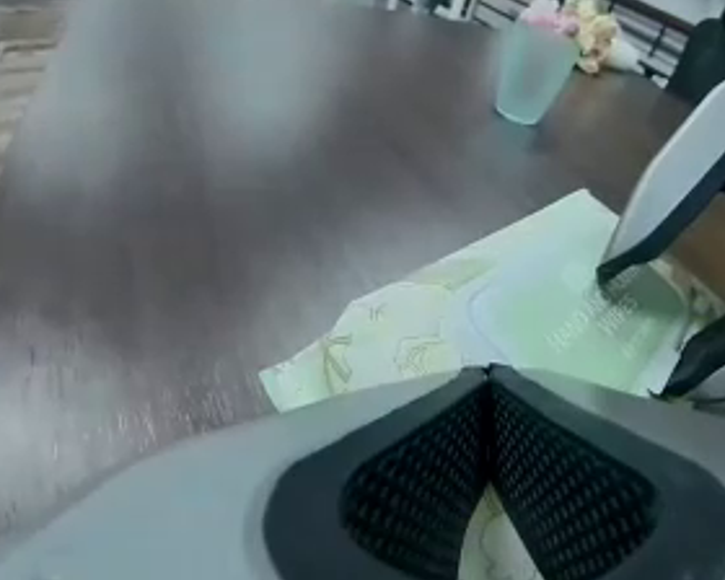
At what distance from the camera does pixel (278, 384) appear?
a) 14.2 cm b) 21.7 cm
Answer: a
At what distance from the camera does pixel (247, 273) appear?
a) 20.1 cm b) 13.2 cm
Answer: a
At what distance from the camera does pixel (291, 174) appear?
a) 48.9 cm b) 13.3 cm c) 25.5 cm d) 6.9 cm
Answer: c
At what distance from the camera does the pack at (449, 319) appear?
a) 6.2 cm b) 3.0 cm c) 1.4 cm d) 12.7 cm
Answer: d
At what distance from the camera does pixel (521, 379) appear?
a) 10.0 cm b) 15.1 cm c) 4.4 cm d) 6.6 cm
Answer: a
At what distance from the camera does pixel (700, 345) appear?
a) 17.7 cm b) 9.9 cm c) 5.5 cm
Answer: b
